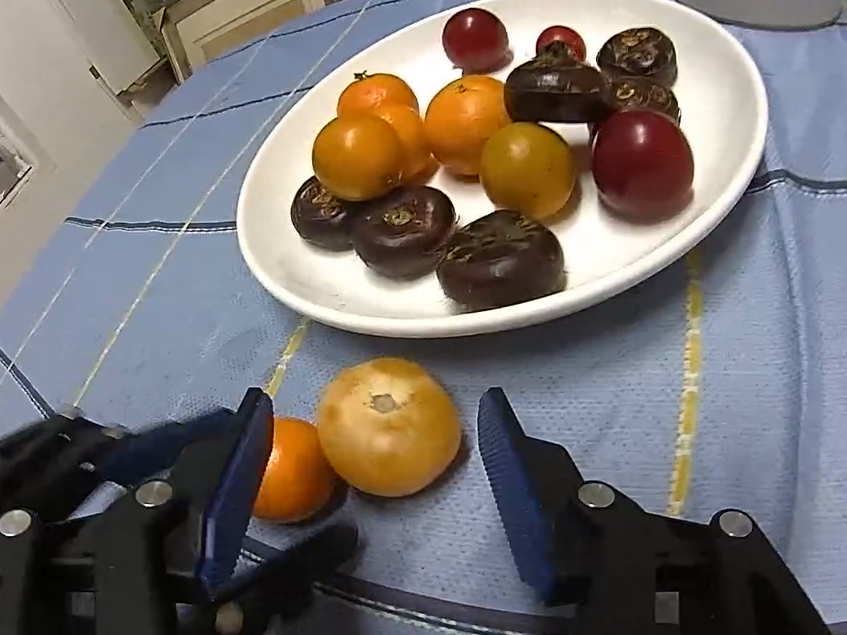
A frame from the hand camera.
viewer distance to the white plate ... 16 cm.
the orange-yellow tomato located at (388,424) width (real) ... 4 cm.
